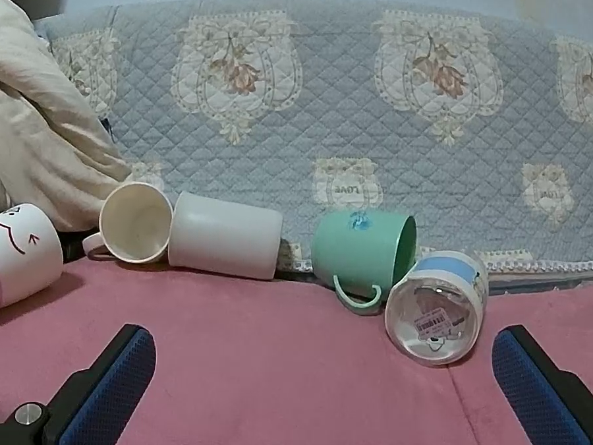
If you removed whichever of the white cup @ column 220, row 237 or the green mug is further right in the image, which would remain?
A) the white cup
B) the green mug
A) the white cup

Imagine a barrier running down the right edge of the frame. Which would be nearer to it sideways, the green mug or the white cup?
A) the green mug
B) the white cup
A) the green mug

